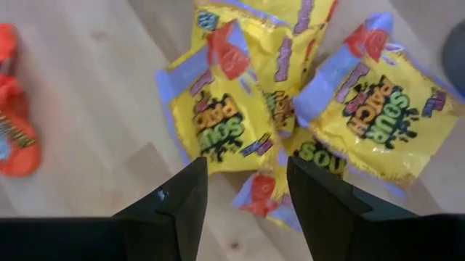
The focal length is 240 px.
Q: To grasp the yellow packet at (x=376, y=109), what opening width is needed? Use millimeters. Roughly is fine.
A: Approx. 72 millimeters
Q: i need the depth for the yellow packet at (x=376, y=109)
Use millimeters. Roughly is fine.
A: Approx. 128 millimeters
